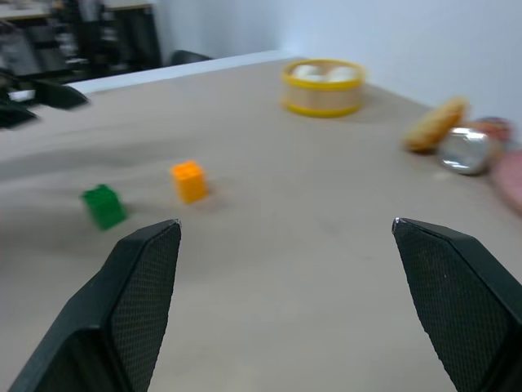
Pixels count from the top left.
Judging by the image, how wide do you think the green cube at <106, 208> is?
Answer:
Around 32 mm, I'd say.
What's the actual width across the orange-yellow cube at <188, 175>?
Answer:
I'd say 35 mm.
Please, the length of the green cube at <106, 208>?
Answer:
close to 46 mm
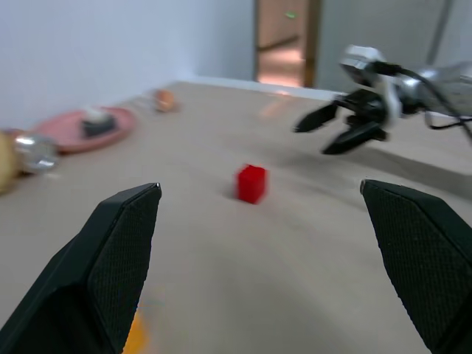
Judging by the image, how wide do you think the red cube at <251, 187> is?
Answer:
Around 40 mm, I'd say.
